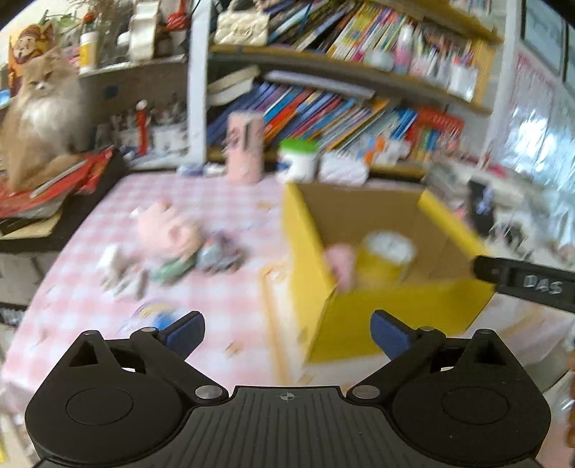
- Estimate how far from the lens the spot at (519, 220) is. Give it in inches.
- 21.3 inches
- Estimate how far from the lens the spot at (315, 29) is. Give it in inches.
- 20.9 inches
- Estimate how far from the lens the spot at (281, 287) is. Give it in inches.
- 14.1 inches
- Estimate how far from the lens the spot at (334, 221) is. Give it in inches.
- 16.1 inches
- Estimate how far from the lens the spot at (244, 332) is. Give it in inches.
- 11.6 inches
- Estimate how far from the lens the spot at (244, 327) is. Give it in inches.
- 11.8 inches
